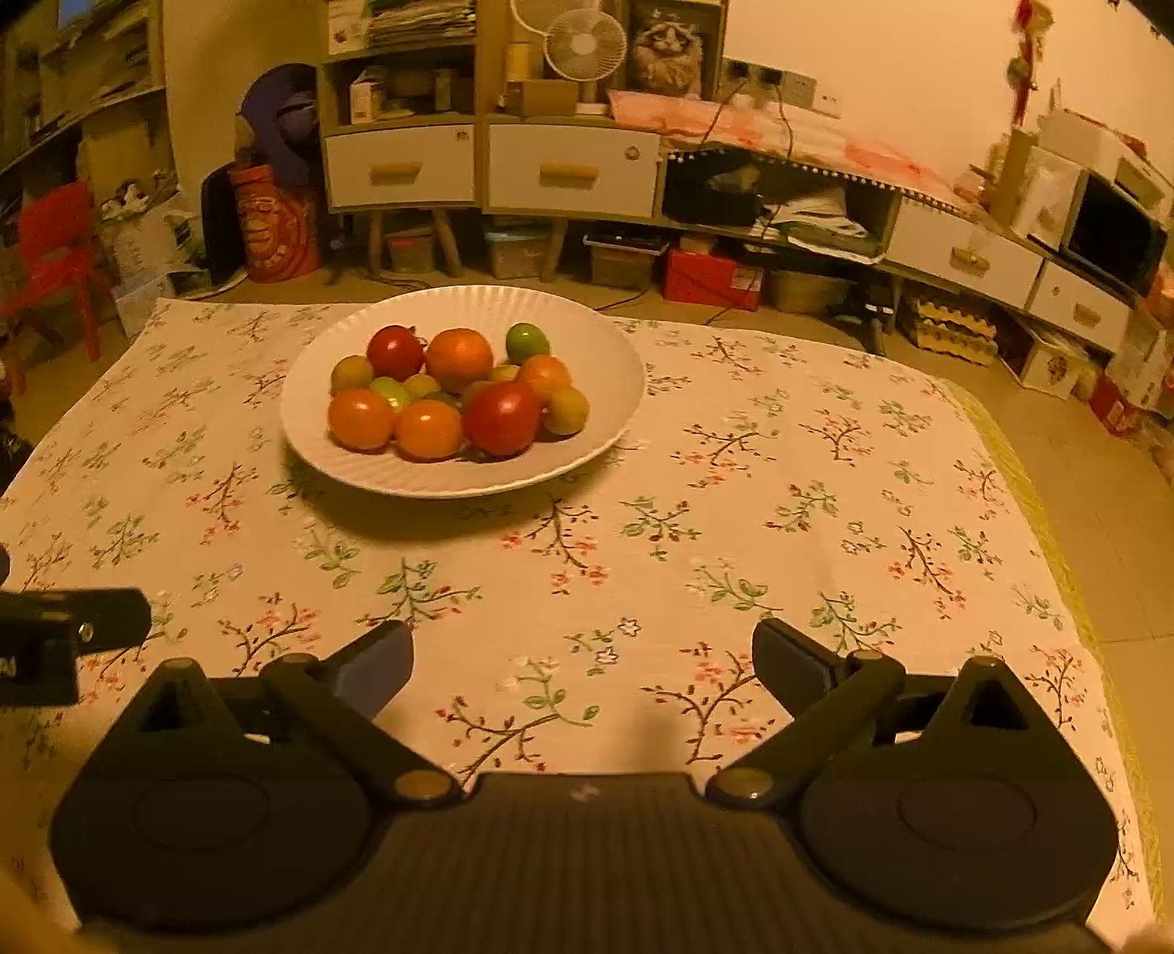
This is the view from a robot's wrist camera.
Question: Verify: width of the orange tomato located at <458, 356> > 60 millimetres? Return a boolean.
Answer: false

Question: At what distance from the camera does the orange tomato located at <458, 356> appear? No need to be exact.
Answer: about 31 centimetres

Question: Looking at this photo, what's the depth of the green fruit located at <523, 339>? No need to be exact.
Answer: about 32 centimetres

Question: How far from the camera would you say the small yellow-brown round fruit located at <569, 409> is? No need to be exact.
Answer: about 27 centimetres

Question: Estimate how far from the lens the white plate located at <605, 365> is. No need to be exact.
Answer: about 32 centimetres

